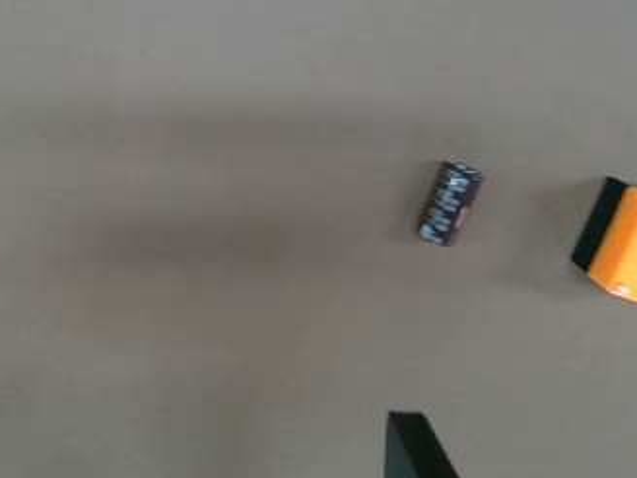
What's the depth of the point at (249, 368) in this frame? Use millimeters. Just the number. 639
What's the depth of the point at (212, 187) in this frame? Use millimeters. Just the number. 580
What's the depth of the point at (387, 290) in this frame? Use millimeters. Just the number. 631
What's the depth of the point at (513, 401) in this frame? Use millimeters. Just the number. 684
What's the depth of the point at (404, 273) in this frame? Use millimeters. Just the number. 627
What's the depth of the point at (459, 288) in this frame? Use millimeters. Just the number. 639
